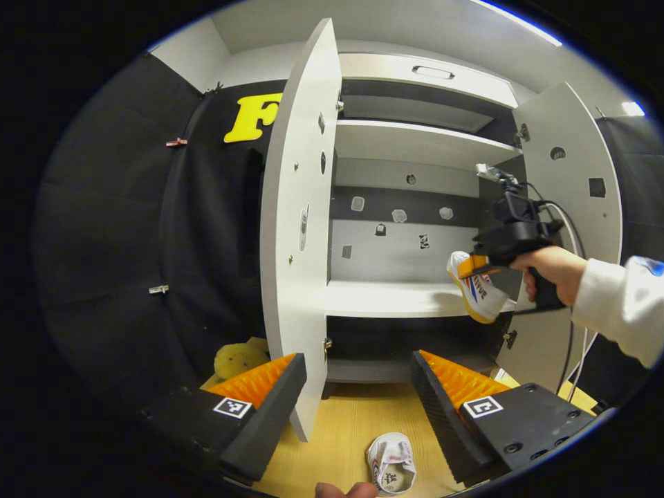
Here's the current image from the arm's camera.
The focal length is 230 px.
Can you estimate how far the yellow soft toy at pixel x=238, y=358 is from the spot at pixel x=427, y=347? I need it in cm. The segment joining the spot at pixel x=427, y=347 and the yellow soft toy at pixel x=238, y=358 has a length of 55.1 centimetres.
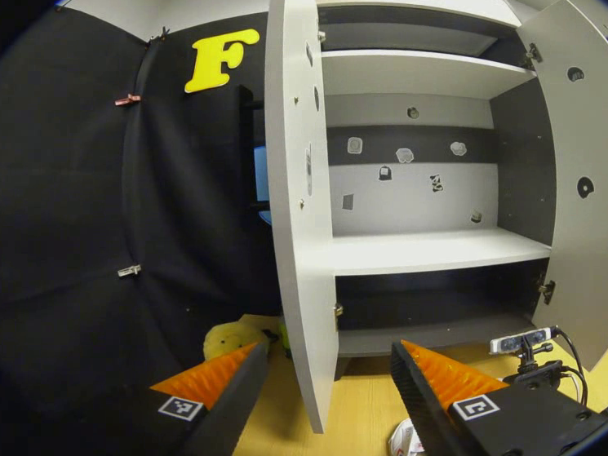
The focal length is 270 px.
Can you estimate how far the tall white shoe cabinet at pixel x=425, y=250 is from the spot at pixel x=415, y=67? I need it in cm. The segment joining the spot at pixel x=415, y=67 and the tall white shoe cabinet at pixel x=425, y=250 has a length of 44.4 centimetres.
